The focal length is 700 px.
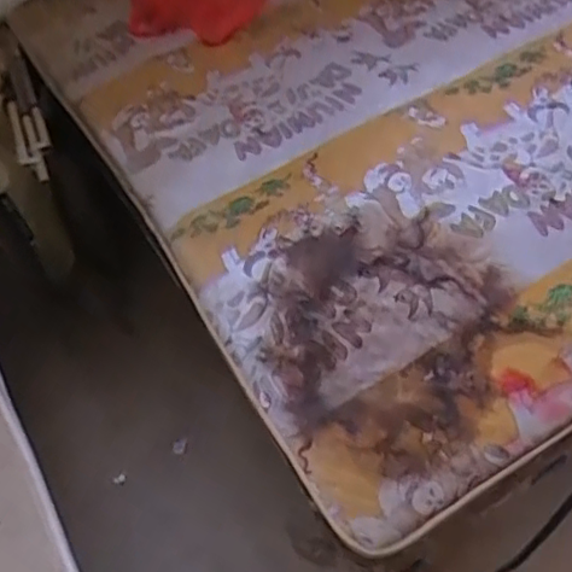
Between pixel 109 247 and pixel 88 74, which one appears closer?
pixel 88 74

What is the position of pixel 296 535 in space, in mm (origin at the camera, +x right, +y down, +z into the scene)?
(19, 462, 1323)

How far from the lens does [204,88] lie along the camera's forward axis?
4.224 ft

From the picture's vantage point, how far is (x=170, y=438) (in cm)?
149.5

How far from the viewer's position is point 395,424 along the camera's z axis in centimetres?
89.6

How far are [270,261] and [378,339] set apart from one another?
0.667 feet

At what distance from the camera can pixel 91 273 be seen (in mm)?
1540

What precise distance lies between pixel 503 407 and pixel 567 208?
35.1 centimetres

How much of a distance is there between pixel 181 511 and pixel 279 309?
58.6 cm

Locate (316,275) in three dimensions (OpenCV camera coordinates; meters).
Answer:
(0.045, -0.015, 1.028)

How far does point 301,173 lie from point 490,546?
28.06 inches

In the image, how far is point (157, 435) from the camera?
1.50 metres

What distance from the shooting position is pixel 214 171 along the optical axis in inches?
46.26

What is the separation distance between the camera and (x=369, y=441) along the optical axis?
0.89 meters

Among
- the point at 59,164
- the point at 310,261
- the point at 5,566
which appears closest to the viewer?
the point at 5,566

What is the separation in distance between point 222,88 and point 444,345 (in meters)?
0.64

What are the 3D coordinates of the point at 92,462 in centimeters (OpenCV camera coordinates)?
(-39.7, 36.2, 146.7)

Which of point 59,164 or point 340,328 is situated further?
point 59,164

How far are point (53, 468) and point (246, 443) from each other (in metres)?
0.39

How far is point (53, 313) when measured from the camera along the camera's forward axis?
1.56 metres

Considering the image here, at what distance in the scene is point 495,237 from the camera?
106.3 cm

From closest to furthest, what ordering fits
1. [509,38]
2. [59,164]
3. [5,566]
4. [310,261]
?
[5,566] < [310,261] < [509,38] < [59,164]
